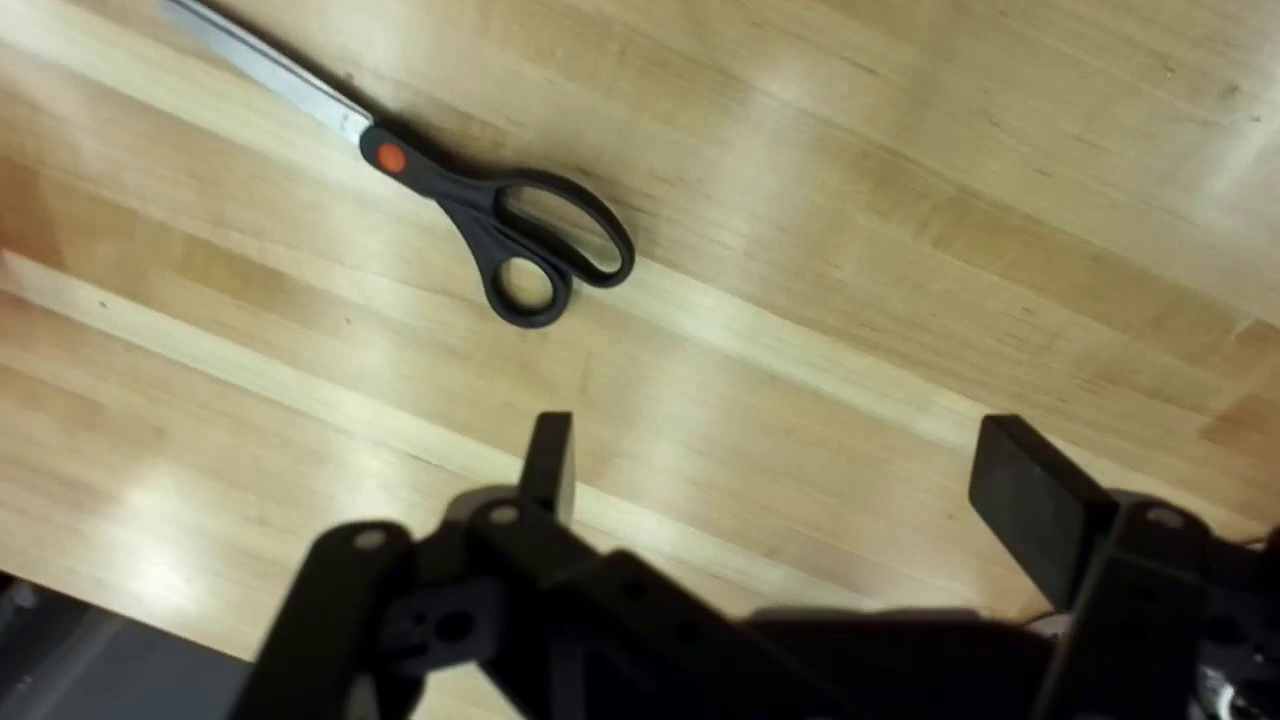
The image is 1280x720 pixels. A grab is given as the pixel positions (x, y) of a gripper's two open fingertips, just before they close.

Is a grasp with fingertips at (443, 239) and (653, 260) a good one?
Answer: Yes

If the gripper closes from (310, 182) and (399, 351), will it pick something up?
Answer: No

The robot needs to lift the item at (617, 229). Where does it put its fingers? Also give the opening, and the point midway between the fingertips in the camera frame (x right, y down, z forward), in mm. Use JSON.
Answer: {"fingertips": [[462, 289], [610, 170]], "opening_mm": 87, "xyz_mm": [-45, -52, 300]}

